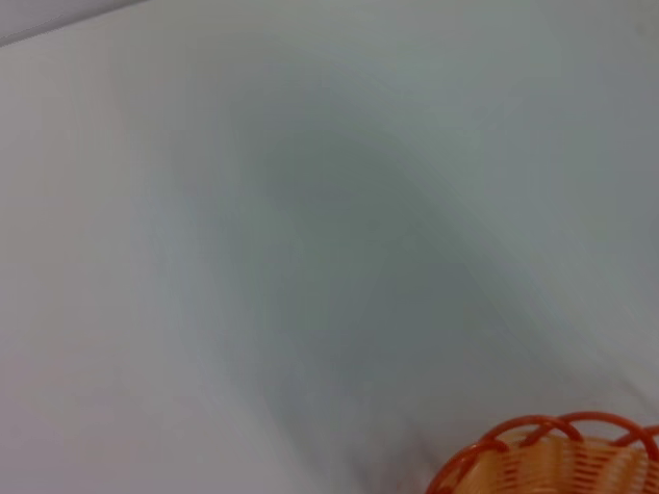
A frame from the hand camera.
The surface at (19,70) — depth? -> 32.4 centimeters.
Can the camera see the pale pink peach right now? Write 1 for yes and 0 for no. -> 0
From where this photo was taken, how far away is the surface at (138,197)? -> 29.8 centimeters.
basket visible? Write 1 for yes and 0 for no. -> 1
